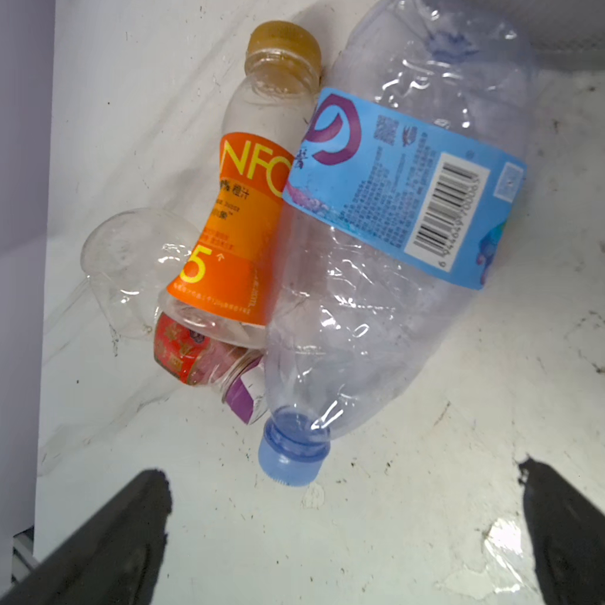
**Going to the orange bottle at pixel <248, 211> after the blue bottle at pixel <392, 211>, would the gripper head right or left?**
left

**If this image were mirrored left-to-right, would the blue bottle at pixel <392, 211> then be to the left or right of the orange bottle at pixel <248, 211>?**
left

